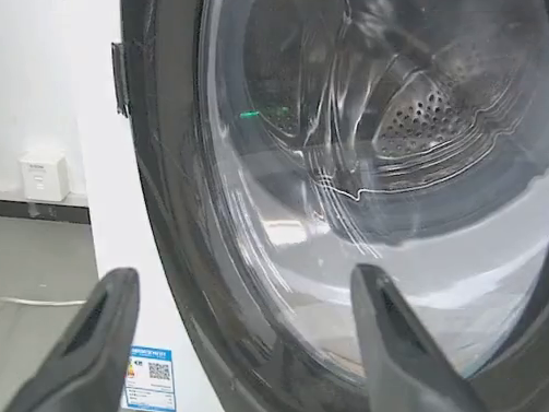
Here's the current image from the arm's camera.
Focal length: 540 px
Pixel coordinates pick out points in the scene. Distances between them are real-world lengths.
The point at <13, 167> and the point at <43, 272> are thirty centimetres apart.
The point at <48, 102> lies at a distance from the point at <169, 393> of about seventy-four centimetres.
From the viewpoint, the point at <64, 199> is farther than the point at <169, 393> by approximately fifty-five centimetres.
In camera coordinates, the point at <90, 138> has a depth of fifty-two centimetres.
